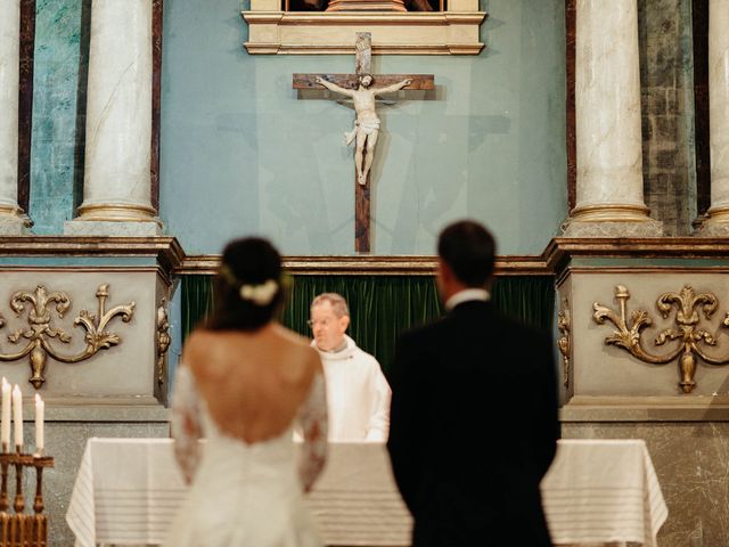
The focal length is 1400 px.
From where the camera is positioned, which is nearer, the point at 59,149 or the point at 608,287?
the point at 608,287

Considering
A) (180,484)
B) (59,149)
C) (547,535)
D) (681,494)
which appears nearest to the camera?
(547,535)

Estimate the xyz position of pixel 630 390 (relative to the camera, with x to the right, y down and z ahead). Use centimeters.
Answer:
(186, 82, 979)

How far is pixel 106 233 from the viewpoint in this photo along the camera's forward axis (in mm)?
10219

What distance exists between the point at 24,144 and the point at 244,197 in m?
1.90

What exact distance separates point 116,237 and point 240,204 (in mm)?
2183

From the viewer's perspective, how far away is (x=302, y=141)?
12.1 metres

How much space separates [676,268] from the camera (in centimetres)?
997

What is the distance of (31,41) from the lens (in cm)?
1188

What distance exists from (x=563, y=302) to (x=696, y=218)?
1.82 m

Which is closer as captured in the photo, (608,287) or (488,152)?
(608,287)

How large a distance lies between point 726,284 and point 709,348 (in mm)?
482

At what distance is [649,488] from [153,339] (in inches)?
166

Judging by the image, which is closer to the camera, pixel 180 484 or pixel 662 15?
pixel 180 484

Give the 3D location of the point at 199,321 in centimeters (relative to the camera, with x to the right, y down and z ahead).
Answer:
(-134, 39, 1138)

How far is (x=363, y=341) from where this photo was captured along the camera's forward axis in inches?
453

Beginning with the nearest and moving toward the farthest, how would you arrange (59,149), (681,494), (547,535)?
1. (547,535)
2. (681,494)
3. (59,149)

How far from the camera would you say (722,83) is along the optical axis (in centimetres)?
1088

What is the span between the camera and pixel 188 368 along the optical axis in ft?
14.4

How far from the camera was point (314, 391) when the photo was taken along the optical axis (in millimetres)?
4516

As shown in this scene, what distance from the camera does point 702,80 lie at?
11.8 meters

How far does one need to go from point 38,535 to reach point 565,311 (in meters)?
4.45

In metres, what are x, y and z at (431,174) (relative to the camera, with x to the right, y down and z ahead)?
(0.57, -0.85, 12.02)
